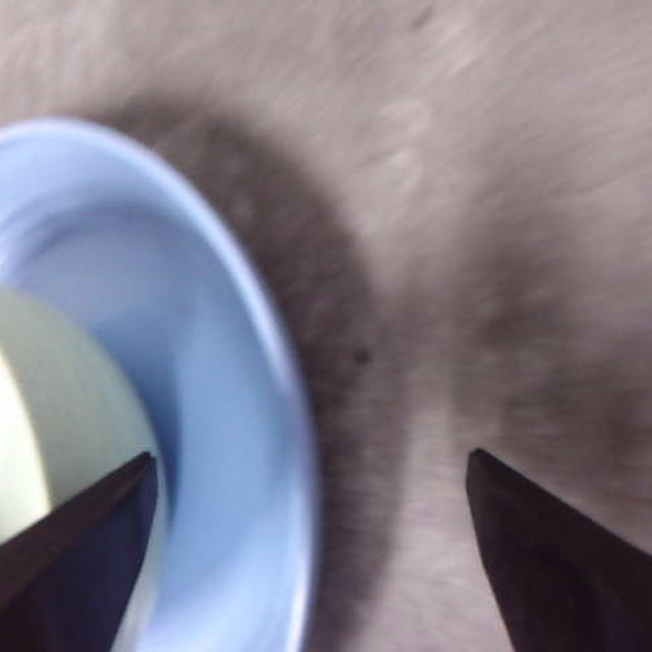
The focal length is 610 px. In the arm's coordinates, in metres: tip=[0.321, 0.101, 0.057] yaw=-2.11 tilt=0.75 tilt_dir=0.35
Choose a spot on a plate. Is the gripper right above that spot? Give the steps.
Plate: pixel (56, 209)
Going straight down, the gripper lands at: (385, 455)
Gap right in the image ≈ -0.103 m
Gap up in the image ≈ 0.069 m
Image right, in the arm's axes = (cos(yaw), sin(yaw)) = (cos(-2.11), sin(-2.11)) = (-0.513, -0.858)
Image up, in the arm's axes = (-sin(yaw), cos(yaw)) = (0.858, -0.513)
Move = gap right · image right + gap up · image up = -0.103 · (-0.513, -0.858) + 0.069 · (0.858, -0.513) = (0.112, 0.053) m
New position = tip + move = (0.321, 0.101) + (0.112, 0.053) = (0.433, 0.154) m
Length of the move = √(0.112² + 0.053²) = 0.124 m
Lined up (within 0.02 m)? 0.124 ≥ 0.02, so no
